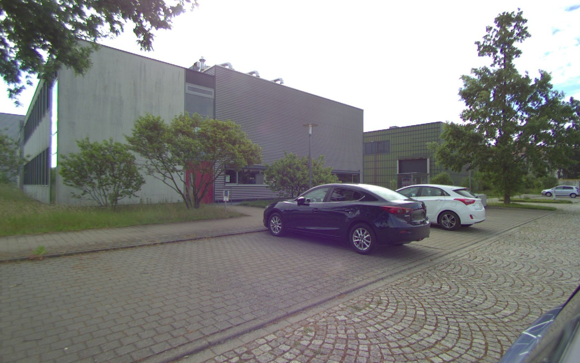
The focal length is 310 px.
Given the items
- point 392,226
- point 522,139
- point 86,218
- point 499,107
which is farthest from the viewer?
point 499,107

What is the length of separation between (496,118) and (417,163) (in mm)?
27422

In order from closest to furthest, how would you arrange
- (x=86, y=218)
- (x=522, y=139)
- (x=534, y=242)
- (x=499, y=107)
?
(x=534, y=242) < (x=86, y=218) < (x=522, y=139) < (x=499, y=107)

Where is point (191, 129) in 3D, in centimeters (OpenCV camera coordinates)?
(-363, -185, 1129)

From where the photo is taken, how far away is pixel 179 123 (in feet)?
36.3

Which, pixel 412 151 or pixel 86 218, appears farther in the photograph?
pixel 412 151

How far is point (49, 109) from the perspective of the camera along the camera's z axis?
16244 millimetres

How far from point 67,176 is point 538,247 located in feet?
58.2

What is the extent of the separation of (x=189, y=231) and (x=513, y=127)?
21.1m

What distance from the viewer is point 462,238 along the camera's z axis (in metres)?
8.64

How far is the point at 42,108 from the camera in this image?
731 inches

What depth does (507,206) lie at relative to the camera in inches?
833

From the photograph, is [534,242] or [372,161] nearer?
[534,242]

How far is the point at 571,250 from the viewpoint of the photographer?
7470 mm

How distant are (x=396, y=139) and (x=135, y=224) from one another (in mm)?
47269

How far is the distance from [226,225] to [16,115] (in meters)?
59.4

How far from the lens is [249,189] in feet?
70.2

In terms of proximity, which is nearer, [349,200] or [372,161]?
[349,200]

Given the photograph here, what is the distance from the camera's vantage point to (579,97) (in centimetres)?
1988

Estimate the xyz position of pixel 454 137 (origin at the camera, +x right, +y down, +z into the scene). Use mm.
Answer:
(11770, -2983, 22287)

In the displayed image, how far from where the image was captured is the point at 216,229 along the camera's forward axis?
8800 millimetres

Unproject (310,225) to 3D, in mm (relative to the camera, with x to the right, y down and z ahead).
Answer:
(488, 1030, 7593)

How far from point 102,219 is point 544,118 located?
23.3 m
